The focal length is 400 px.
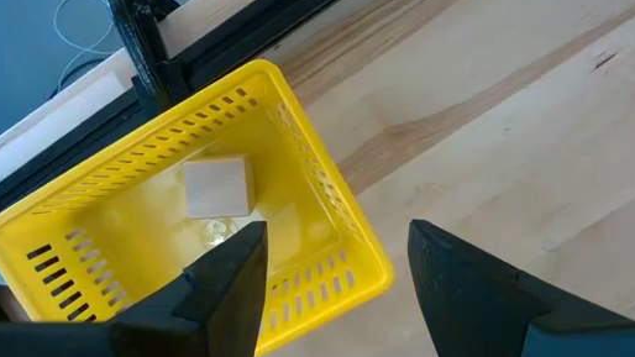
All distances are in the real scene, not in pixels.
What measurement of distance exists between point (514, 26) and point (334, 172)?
0.432ft

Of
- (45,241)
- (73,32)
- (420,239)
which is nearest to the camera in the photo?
(420,239)

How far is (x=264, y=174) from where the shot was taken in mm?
219

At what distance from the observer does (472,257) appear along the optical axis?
83 mm

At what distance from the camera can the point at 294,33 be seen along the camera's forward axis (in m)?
0.212

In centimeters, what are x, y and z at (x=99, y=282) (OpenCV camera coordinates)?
(-11.6, 5.5, 20.9)

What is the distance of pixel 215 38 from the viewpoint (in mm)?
194

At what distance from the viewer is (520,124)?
0.715 feet

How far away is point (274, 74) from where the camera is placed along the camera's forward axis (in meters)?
0.160

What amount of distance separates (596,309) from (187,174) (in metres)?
0.169

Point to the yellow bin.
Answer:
(281, 108)

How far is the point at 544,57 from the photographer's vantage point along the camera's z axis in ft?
0.700

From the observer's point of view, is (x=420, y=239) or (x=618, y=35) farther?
(x=618, y=35)

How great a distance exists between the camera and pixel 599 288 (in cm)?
23.0

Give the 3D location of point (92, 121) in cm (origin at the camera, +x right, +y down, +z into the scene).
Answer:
(-11.3, -2.8, 19.6)

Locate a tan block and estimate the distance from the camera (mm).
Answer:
(215, 187), 193 mm

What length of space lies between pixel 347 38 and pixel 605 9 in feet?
0.446

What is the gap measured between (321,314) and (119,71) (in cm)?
16.3

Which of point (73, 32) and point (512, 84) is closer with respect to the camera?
point (512, 84)
